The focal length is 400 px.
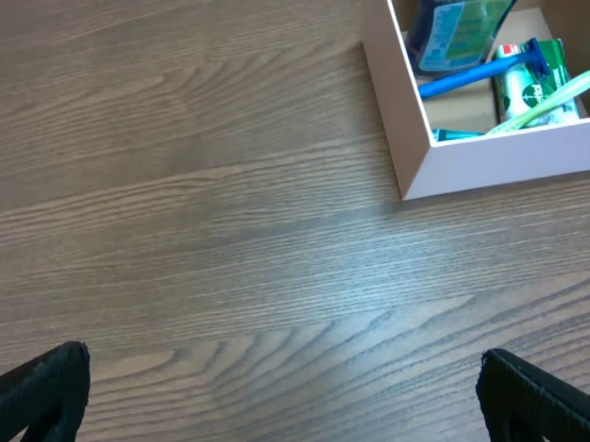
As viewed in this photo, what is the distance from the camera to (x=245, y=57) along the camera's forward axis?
0.42m

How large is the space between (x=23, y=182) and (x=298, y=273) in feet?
0.97

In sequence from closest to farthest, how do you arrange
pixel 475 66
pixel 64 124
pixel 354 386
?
pixel 354 386 < pixel 475 66 < pixel 64 124

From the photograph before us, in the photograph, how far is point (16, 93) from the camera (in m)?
0.43

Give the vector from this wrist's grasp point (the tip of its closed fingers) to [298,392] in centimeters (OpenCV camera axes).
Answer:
(0.5, 10.2, 22.0)

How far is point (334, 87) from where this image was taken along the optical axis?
0.40 metres

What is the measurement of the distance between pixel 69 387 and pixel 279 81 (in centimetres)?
37.1

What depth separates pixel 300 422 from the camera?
0.31m

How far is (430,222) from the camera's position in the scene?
0.35 m

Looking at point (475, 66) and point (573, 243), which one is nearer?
point (573, 243)

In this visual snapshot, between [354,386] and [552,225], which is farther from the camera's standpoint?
[552,225]

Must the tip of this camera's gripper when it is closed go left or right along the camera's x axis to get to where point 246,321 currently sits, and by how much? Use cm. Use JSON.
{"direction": "left", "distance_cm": 3.8}

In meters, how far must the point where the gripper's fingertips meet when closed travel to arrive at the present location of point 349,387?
0.24

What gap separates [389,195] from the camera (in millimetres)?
360

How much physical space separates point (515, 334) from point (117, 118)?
16.56 inches

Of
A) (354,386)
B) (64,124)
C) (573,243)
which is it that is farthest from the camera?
(64,124)

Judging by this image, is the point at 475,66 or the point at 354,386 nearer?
the point at 354,386

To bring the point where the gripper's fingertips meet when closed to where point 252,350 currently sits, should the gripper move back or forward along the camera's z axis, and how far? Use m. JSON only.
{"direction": "forward", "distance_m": 0.232}

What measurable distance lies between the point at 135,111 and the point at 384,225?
0.28m

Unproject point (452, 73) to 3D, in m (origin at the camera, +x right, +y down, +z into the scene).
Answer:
(0.151, -0.142, 0.384)

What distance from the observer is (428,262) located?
1.111 ft

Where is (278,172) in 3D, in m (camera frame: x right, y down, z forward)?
(-0.016, -0.046, 0.376)

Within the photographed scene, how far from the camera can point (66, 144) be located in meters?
0.41

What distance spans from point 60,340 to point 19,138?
22.4 centimetres

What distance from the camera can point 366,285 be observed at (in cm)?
33.7

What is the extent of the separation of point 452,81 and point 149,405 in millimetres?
384

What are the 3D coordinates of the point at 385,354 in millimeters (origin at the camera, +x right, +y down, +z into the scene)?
(72, 106, 319)
